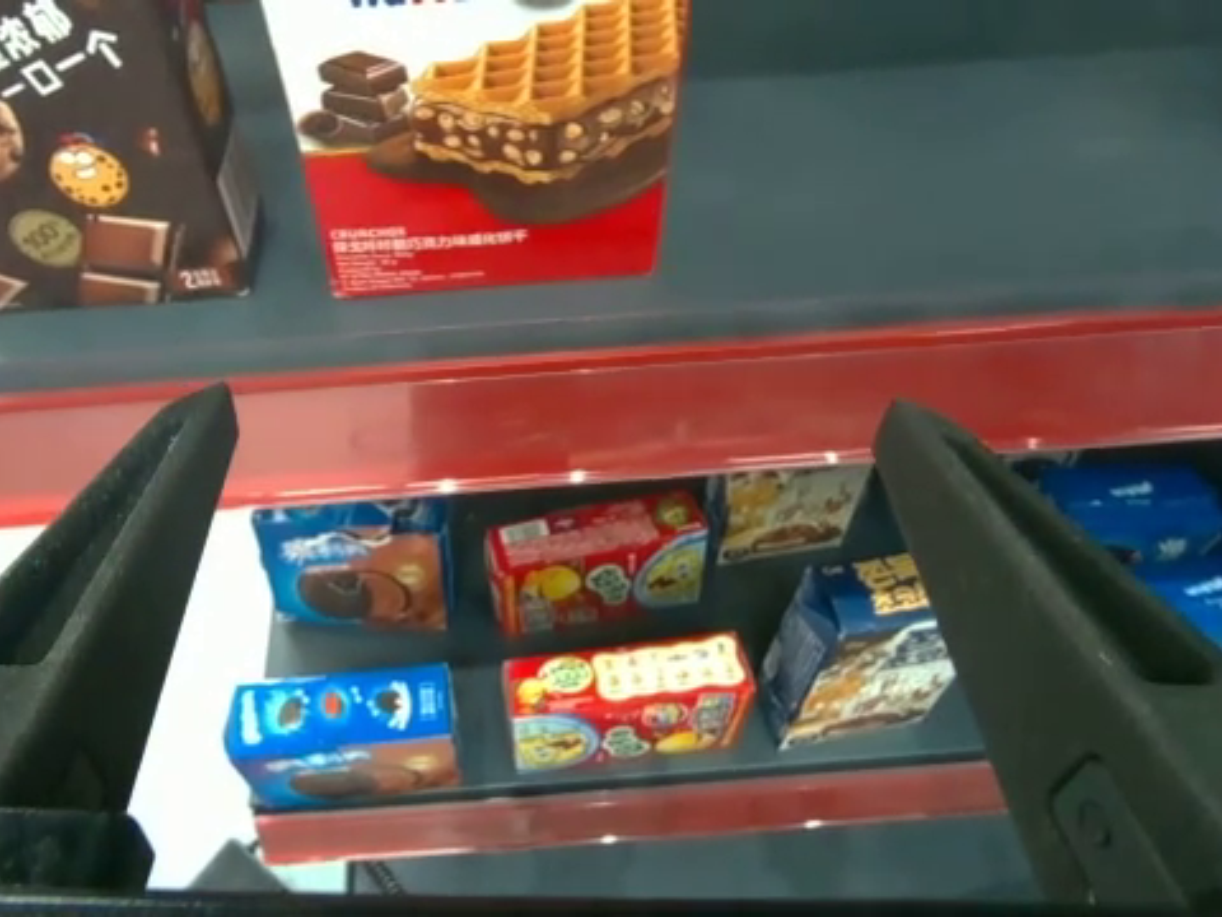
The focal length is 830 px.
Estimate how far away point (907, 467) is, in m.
0.116
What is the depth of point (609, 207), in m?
0.202
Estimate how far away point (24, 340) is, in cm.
21.2
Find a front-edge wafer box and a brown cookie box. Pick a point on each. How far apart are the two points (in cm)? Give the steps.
Front-edge wafer box: pixel (479, 105), depth ≈ 18.0 cm
Brown cookie box: pixel (26, 113), depth ≈ 18.0 cm
Gap in the image plane ≈ 9.9 cm
Depth gap = 18.0 - 18.0 = 0.0 cm
Straight-line distance = √(gap in the image plane² + depth gap²) = √(9.9² + 0.0²) = 9.9 cm
